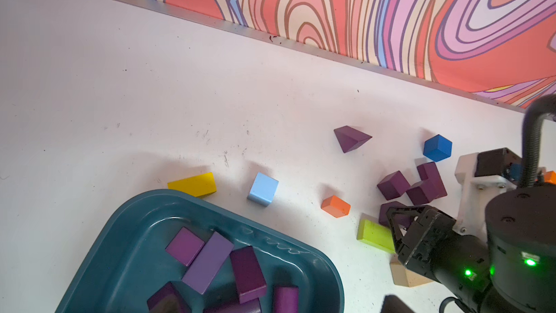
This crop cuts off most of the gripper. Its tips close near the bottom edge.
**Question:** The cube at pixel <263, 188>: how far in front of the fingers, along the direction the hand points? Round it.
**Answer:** 19 cm

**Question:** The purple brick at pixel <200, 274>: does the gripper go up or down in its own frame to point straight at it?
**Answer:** down

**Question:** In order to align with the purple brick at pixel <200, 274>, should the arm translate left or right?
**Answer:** left

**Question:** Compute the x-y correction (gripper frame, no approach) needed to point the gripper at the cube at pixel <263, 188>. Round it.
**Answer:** 2 cm to the left, 5 cm down

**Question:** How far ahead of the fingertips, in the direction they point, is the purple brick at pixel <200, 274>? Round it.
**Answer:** 12 cm

